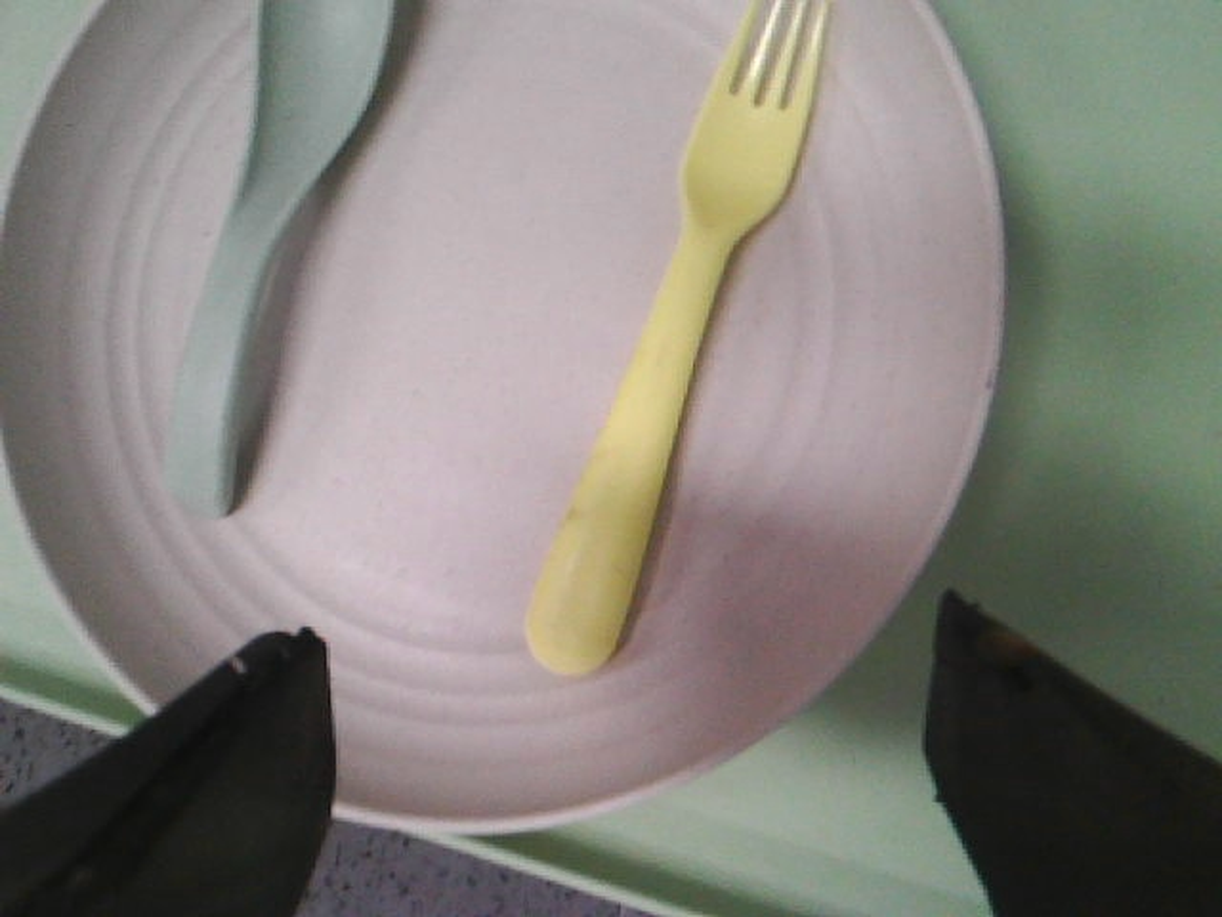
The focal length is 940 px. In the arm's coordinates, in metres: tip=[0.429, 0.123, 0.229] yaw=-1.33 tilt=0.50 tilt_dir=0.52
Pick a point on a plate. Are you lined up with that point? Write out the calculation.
Plate: pixel (472, 266)
Where the gripper would land: (691, 626)
Gap right in the picture ≈ -0.051 m
Gap up in the picture ≈ 0.089 m
Picture right, in the arm's axes = (cos(yaw), sin(yaw)) = (cos(-1.33), sin(-1.33)) = (0.238, -0.971)
Picture up, in the arm's axes = (-sin(yaw), cos(yaw)) = (0.971, 0.238)
Move = gap right * picture right + gap up * picture up = -0.051 * (0.238, -0.971) + 0.089 * (0.971, 0.238) = (0.074, 0.071) m
Goal = tip + move = (0.429, 0.123) + (0.074, 0.071) = (0.503, 0.194) m
Distance to move = sqrt(0.074^2 + 0.071^2) = 0.103 m
Lined up (within 0.02 m)? 0.103 >= 0.02, so no
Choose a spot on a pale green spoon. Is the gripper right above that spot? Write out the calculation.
Pale green spoon: pixel (319, 46)
Where the gripper would land: (691, 626)
Gap right in the picture ≈ -0.087 m
Gap up in the picture ≈ 0.144 m
Picture right, in the arm's axes = (cos(yaw), sin(yaw)) = (cos(-1.33), sin(-1.33)) = (0.238, -0.971)
Picture up, in the arm's axes = (-sin(yaw), cos(yaw)) = (0.971, 0.238)
Move = gap right * picture right + gap up * picture up = -0.087 * (0.238, -0.971) + 0.144 * (0.971, 0.238) = (0.119, 0.119) m
Goal = tip + move = (0.429, 0.123) + (0.119, 0.119) = (0.548, 0.242) m
Distance to move = sqrt(0.119^2 + 0.119^2) = 0.168 m
Lined up (within 0.02 m)? 0.168 >= 0.02, so no
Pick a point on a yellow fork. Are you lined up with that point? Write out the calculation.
Yellow fork: pixel (745, 144)
Where the gripper would land: (691, 626)
Gap right in the picture ≈ 0.016 m
Gap up in the picture ≈ 0.111 m
Picture right, in the arm's axes = (cos(yaw), sin(yaw)) = (cos(-1.33), sin(-1.33)) = (0.238, -0.971)
Picture up, in the arm's axes = (-sin(yaw), cos(yaw)) = (0.971, 0.238)
Move = gap right * picture right + gap up * picture up = 0.016 * (0.238, -0.971) + 0.111 * (0.971, 0.238) = (0.112, 0.011) m
Goal = tip + move = (0.429, 0.123) + (0.112, 0.011) = (0.541, 0.134) m
Distance to move = sqrt(0.112^2 + 0.011^2) = 0.113 m
Lined up (within 0.02 m)? 0.113 >= 0.02, so no
